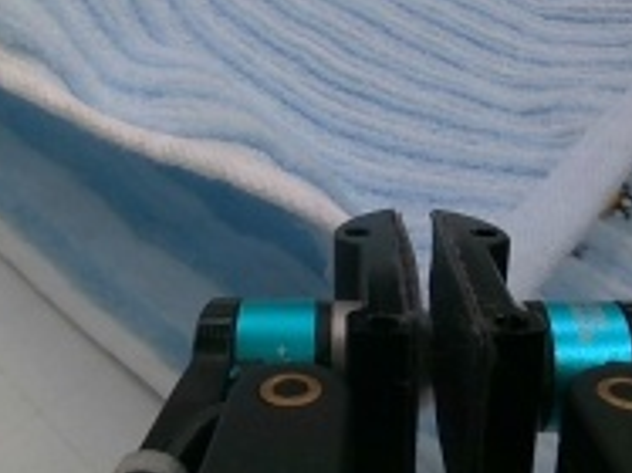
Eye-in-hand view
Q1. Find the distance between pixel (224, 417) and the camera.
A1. It's roughly 6.7 cm from the lens.

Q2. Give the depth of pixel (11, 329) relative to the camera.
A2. About 15.6 cm from the camera.

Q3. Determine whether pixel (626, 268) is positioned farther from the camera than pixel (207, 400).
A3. Yes

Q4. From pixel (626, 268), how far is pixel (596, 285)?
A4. Around 1.5 cm, point to point.

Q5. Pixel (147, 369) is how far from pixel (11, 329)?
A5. Roughly 3.1 cm in a straight line.

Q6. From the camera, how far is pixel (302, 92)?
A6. Somewhere near 21.9 cm.

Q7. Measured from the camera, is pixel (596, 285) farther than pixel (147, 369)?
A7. Yes

